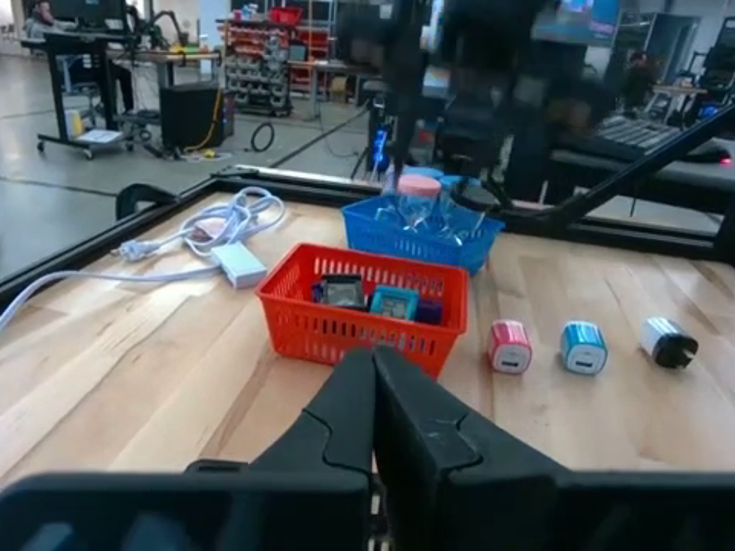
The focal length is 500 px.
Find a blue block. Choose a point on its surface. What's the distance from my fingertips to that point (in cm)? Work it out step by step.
Where the fingertips would meet: at (372, 366), depth ~ 11.0 cm
Blue block: at (584, 348), depth ~ 38.8 cm
Ahead = object depth - fingertip depth = 38.8 - 11.0 = 27.8 cm
Right of the fingertips ~ 19.3 cm
Down from the fingertips ~ 3.4 cm
Distance = sqrt(ahead**2 + right**2 + down**2) = sqrt(27.8**2 + 19.3**2 + 3.4**2) = 34.0 cm
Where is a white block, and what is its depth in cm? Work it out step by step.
Location: (666, 343)
Opposite edges: (652, 361), (678, 327)
Apparent size = sqrt((678 - 652)**2 + (361 - 327)**2) = 43 px
Physical size ~ 3.5 cm
Depth = focal length * physical size / apparent size = 500 * 3.5 / 43 = 40.7 cm
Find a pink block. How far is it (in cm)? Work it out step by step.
Location: (507, 345)
Opposite edges: (509, 320), (509, 374)
Apparent size = 374 - 320 = 54 px
Physical size ~ 4.2 cm
Depth = focal length * physical size / apparent size = 500 * 4.2 / 54 = 38.9 cm
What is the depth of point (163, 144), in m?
4.280
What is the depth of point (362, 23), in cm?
33.3
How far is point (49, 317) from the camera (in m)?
0.420
